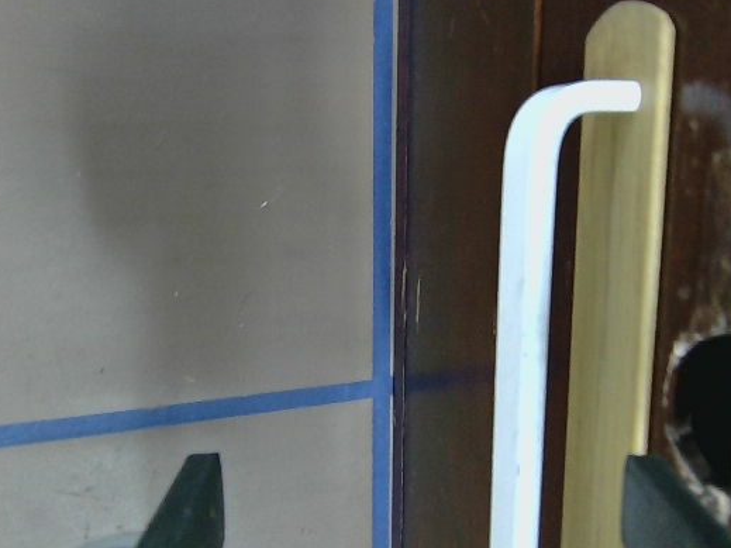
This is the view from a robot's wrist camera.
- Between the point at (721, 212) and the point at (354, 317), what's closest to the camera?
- the point at (721, 212)
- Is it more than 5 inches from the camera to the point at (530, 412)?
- yep
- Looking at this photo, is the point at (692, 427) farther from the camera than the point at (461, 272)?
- nope
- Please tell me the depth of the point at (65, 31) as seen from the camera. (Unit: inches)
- 10.6 inches
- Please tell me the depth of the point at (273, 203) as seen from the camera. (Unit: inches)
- 12.3 inches
